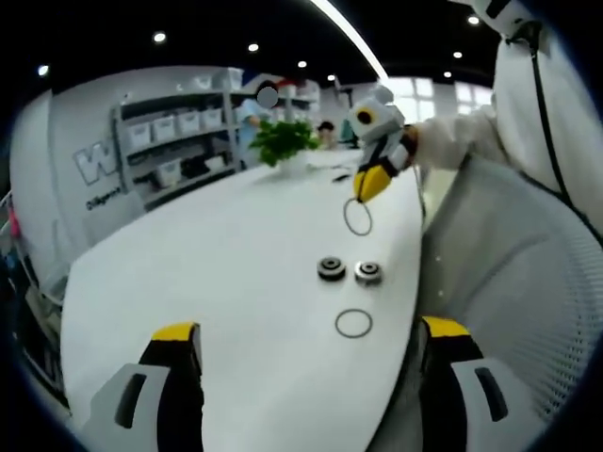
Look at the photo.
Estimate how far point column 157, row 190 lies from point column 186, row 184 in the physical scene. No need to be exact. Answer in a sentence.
The direct distance between point column 186, row 184 and point column 157, row 190 works out to 21 inches.
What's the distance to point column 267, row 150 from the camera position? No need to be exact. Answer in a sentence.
The image puts point column 267, row 150 at a depth of 35 inches.
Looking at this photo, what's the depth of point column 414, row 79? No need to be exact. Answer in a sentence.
Relative to the camera, point column 414, row 79 sits at a depth of 131 inches.
